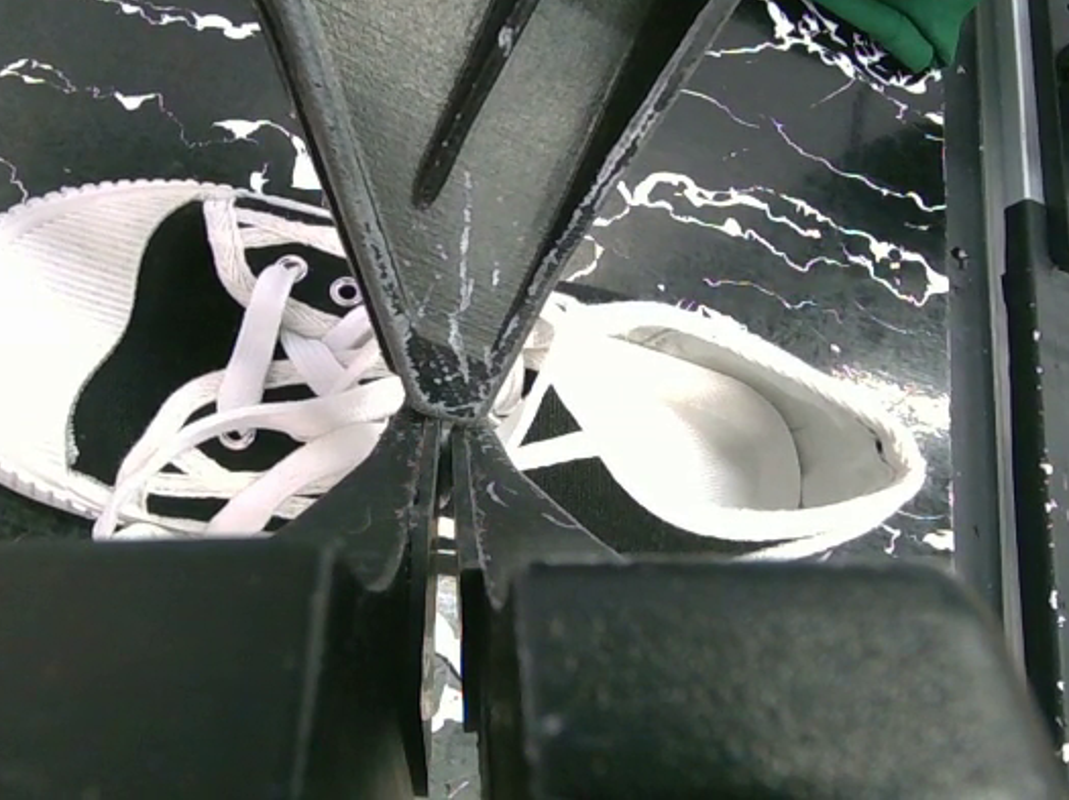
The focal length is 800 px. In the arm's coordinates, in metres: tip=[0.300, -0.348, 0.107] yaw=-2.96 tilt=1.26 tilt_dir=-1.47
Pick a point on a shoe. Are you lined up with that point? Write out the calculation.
Shoe: at (149, 357)
Going straight down, the gripper lands at: (453, 421)
Gap right in the image: about -0.062 m
Gap up in the image: about 0.024 m
Image right, in the arm's axes = (cos(yaw), sin(yaw)) = (cos(-2.96), sin(-2.96)) = (-0.984, -0.181)
Image up, in the arm's axes = (-sin(yaw), cos(yaw)) = (0.181, -0.984)
Move = gap right * image right + gap up * image up = -0.062 * (-0.984, -0.181) + 0.024 * (0.181, -0.984) = (0.065, -0.012) m
New position = tip + move = (0.300, -0.348) + (0.065, -0.012) = (0.365, -0.360) m
Distance to move = sqrt(0.065^2 + (-0.012)^2) = 0.066 m
Lined up (within 0.02 m)? 0.066 >= 0.02, so no
